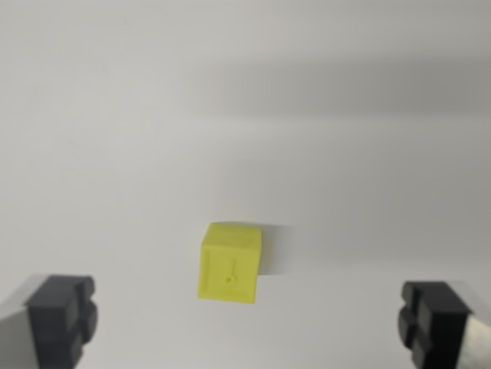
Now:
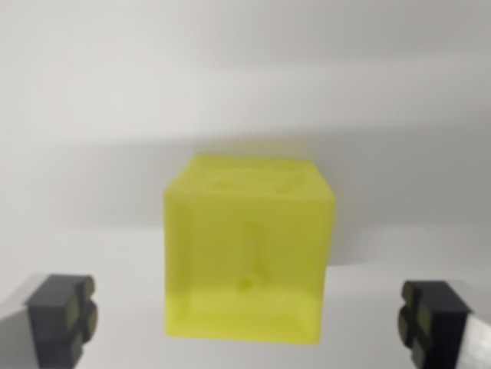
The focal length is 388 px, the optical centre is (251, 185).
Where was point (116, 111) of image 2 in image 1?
[180, 204]
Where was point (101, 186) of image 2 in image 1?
[170, 234]
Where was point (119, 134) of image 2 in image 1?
[180, 213]
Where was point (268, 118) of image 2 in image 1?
[243, 210]
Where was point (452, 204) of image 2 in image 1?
[321, 250]
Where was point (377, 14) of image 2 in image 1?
[287, 174]
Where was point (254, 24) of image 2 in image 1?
[238, 174]
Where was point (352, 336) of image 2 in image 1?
[278, 307]
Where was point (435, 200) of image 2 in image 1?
[313, 247]
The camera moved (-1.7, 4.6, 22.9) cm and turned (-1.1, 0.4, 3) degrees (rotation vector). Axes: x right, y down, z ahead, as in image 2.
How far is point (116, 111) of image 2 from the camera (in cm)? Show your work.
In image 1: (180, 204)
Lens distortion: small
Without the rotation = (180, 204) rotated by (1.1, -0.4, -3) degrees = (178, 200)
Parallax in y = 200 - 111 = 89 px
Pixels from centre = 200 - 185 = 15 px
Depth = (focal length * move down - pixels from centre * move ahead) / parallax = (388 * 4.6 - 15 * 22.9) / 89 = (1784.8 - 343.5) / 89 = 1441.3 / 89 = 16.2 cm
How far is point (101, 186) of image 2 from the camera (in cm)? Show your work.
In image 1: (170, 234)
Lens distortion: small
Without the rotation = (170, 234) rotated by (1.1, -0.4, -3) degrees = (170, 231)
Parallax in x = 170 - 101 = 69 px
Pixels from centre = 170 - 251 = -81 px
Depth = (focal length * move right - pixels from centre * move ahead) / parallax = (388 * (-1.7) - (-81) * 22.9) / 69 = (-659.6 - (-1854.9)) / 69 = 1195.3 / 69 = 17.3 cm
